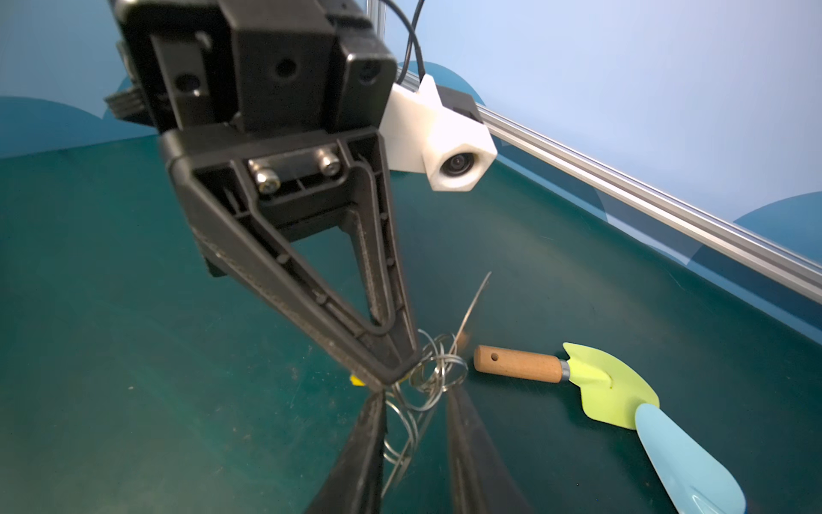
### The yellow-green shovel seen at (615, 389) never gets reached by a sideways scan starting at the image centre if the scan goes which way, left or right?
Left

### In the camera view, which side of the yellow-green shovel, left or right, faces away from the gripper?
Right

